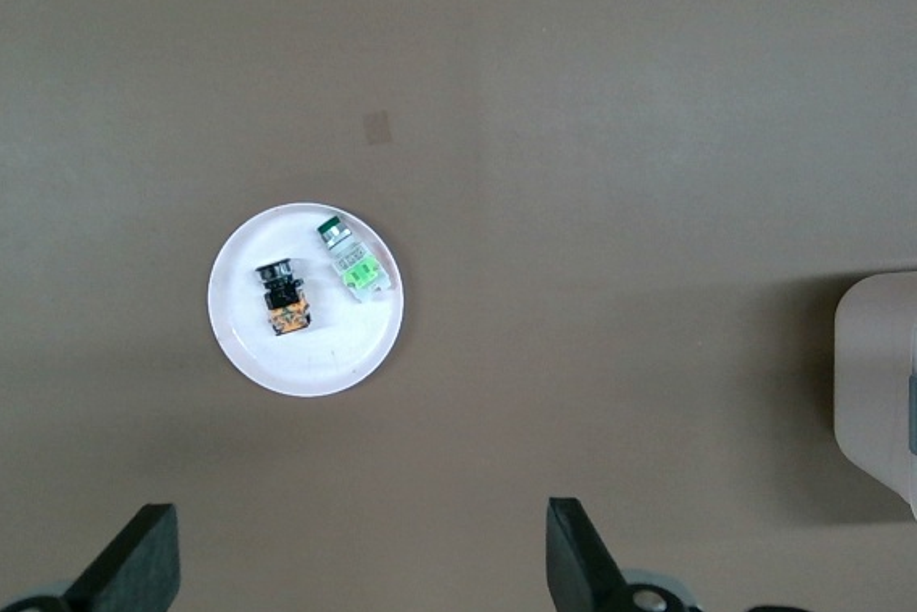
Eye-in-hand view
Q: From the camera, how far is the small white round plate?
A: ~61.4 centimetres.
Q: In the real world, how wide is the small white round plate?
A: ~18.5 centimetres.
